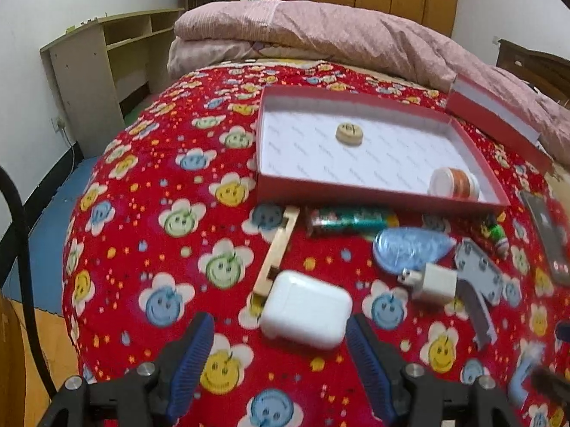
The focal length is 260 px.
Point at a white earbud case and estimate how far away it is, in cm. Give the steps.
Position in the image: (306, 310)
Opposite edges: (296, 342), (317, 279)
Size in pixels = √((317 - 296)² + (342 - 279)²) = 66 px
Real size ≈ 4.4 cm
Depth = focal length · real size / size in pixels = 260 · 4.4 / 66 = 17.3 cm
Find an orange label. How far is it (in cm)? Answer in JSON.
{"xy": [458, 182], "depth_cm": 20.1}
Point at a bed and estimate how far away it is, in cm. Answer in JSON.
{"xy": [126, 231], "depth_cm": 19.9}
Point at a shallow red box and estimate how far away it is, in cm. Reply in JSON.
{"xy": [375, 190], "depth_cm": 19.7}
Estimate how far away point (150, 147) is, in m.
0.258
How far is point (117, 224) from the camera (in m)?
0.202
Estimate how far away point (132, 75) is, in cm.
140.6
